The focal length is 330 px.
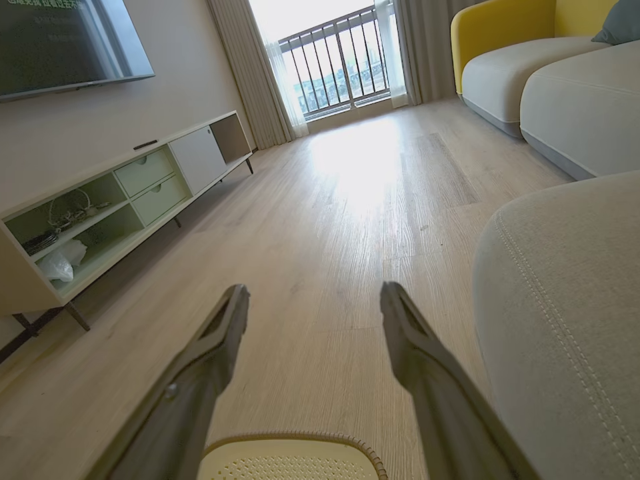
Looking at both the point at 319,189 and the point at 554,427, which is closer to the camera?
the point at 554,427

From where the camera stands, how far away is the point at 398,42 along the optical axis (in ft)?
10.234

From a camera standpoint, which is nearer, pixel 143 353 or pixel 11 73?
pixel 143 353

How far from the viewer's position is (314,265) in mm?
1164

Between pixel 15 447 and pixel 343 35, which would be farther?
pixel 343 35

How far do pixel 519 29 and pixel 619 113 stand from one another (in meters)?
1.872

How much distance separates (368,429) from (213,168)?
6.184ft

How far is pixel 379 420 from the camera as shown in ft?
2.001

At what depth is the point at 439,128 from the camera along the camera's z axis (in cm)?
220.4

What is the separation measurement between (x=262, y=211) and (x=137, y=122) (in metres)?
1.033

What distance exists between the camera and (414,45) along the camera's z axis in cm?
304.2

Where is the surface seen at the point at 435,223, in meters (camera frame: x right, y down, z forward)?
(0.401, -0.056, 1.161)

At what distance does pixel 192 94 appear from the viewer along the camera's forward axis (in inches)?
103.74

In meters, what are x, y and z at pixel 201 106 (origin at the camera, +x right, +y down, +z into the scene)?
(-0.995, -1.123, 2.739)

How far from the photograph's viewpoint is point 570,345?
0.261 metres

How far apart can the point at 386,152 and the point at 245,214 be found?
3.173 feet

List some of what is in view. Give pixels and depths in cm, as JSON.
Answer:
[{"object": "screen", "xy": [31, 46], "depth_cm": 138.8}]

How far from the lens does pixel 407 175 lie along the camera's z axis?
1651 millimetres
